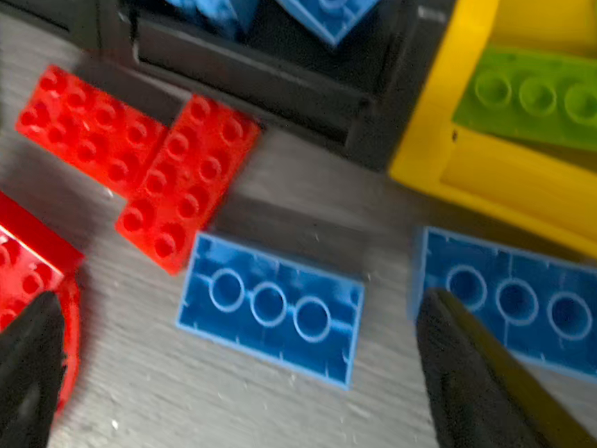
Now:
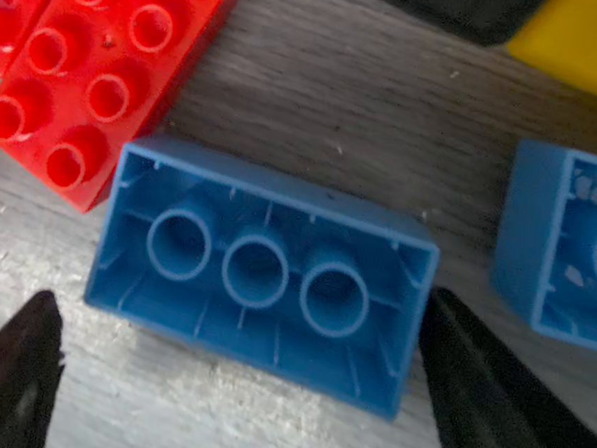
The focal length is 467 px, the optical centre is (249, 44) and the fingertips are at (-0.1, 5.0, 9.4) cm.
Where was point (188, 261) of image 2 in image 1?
[232, 300]
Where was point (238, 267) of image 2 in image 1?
[259, 302]
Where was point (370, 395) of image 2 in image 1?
[333, 374]
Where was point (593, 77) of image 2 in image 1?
[421, 186]
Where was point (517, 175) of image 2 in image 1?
[413, 245]
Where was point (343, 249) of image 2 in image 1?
[315, 289]
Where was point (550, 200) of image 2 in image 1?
[420, 255]
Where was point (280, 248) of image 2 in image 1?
[281, 290]
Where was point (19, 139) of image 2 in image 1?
[138, 232]
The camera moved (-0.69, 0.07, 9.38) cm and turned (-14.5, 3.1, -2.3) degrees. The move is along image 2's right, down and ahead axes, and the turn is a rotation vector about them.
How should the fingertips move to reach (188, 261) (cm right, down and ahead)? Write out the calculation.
In image 1: (232, 300)
Lens distortion: small, but non-square pixels can throw off triangulation
Estimated depth ≈ 9.7 cm
Right of the camera ≈ -1.2 cm
Down from the camera ≈ 4.2 cm
Offset = (right, down, depth) - fingertips = (-1.2, 4.2, 9.7) - (-0.1, 5.0, 9.4) = (-1.1, -0.8, 0.3) cm
Between the fingers? maybe
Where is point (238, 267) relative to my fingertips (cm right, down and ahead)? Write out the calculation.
In image 1: (259, 302)
Lens distortion: small, but non-square pixels can throw off triangulation
Estimated depth ≈ 9.5 cm
Right of the camera ≈ -0.2 cm
Down from the camera ≈ 4.2 cm
Offset = (right, down, depth) - fingertips = (-0.2, 4.2, 9.5) - (-0.1, 5.0, 9.4) = (-0.1, -0.8, 0.1) cm
Between the fingers? yes
